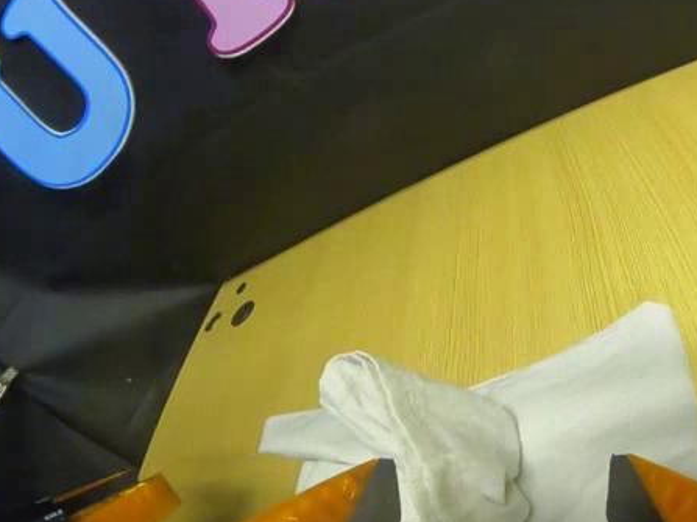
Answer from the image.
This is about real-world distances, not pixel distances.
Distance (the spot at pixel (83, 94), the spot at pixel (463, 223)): 55 cm
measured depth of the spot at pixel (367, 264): 68 cm
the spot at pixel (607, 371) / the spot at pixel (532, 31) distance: 47 cm
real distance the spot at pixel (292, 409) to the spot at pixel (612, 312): 38 cm
